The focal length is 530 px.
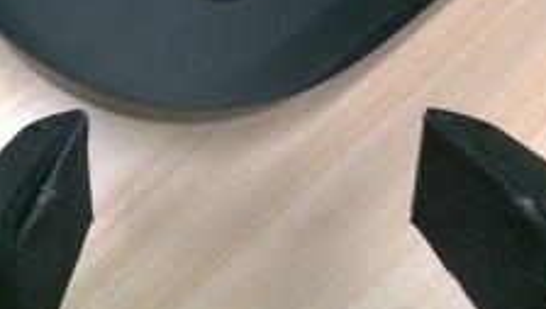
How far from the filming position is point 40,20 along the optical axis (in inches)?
6.06

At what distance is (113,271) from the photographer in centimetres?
15.6

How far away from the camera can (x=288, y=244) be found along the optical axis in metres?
0.171

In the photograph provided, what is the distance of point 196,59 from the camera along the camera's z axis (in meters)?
0.167

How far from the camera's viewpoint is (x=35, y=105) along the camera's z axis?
15.3cm

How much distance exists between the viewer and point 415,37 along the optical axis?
0.189 meters

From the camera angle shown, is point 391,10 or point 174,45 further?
point 391,10

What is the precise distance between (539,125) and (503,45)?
31mm

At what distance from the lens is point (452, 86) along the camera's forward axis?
0.192 m

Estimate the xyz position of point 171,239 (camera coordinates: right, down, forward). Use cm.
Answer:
(-3.1, 2.6, 16.1)

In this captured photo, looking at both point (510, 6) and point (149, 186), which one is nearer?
point (149, 186)

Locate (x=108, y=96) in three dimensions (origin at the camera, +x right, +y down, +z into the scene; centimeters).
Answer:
(-4.5, -1.6, 13.8)

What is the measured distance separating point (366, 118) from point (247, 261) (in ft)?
0.202

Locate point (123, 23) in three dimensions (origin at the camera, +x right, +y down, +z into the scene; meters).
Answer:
(-0.048, -0.042, 0.161)

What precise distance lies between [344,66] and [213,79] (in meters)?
0.042

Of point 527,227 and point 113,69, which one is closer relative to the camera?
point 527,227

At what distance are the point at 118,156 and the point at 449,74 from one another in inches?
4.60

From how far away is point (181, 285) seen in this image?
0.161m

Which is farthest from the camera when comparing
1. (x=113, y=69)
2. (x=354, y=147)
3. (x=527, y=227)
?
(x=354, y=147)

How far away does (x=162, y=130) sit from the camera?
163 mm

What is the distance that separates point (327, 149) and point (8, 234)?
125 mm

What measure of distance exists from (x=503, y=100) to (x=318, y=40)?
0.231ft

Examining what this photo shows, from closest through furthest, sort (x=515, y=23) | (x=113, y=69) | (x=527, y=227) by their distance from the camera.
(x=527, y=227)
(x=113, y=69)
(x=515, y=23)
